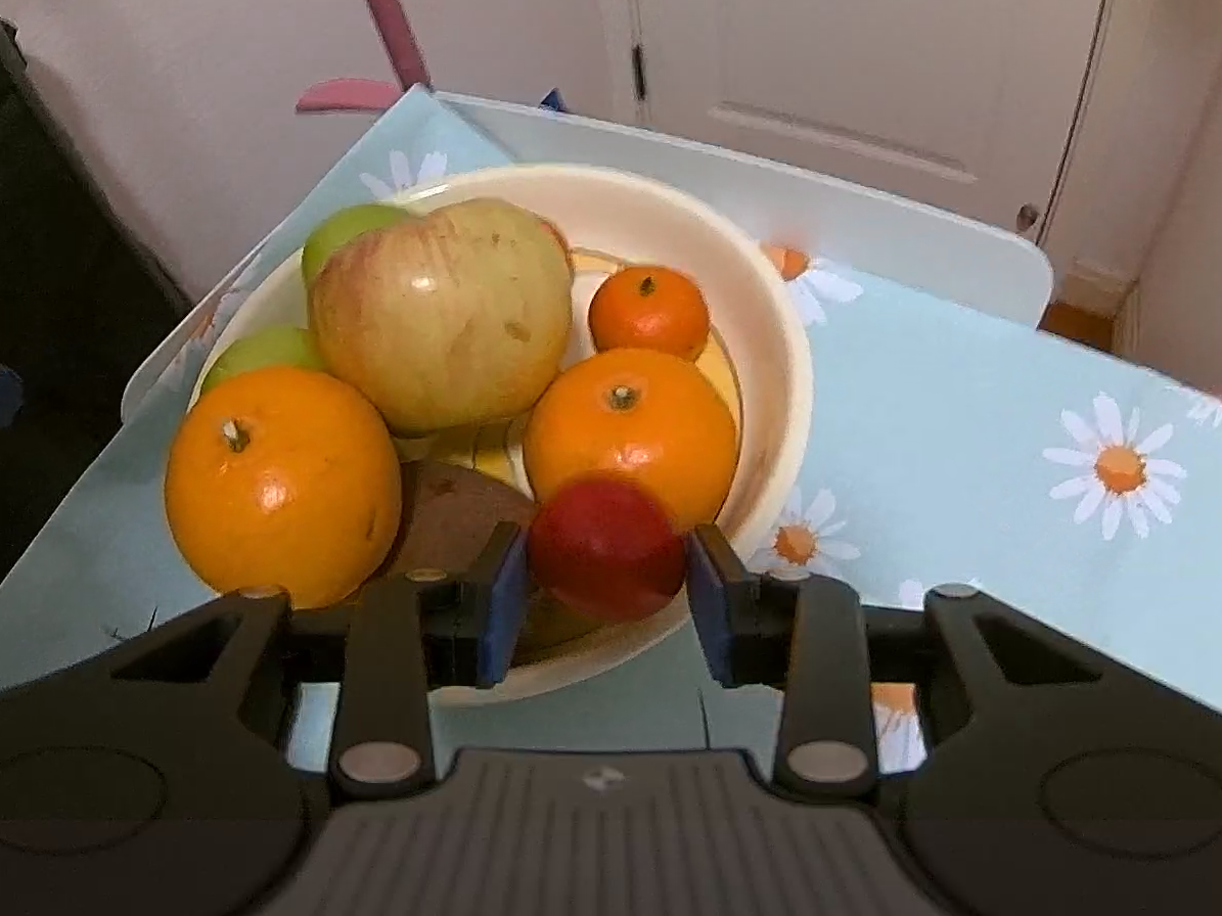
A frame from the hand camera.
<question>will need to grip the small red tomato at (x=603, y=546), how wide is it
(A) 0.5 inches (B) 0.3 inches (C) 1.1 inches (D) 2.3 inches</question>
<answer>C</answer>
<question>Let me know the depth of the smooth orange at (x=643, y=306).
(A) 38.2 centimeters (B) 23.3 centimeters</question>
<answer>B</answer>
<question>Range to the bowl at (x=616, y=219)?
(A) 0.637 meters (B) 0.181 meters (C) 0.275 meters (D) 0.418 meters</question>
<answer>C</answer>
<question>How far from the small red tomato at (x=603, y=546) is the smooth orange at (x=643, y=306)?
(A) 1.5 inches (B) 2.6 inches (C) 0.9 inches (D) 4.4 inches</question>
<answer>D</answer>
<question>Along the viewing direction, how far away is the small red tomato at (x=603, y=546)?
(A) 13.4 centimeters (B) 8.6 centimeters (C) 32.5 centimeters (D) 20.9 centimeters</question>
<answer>A</answer>
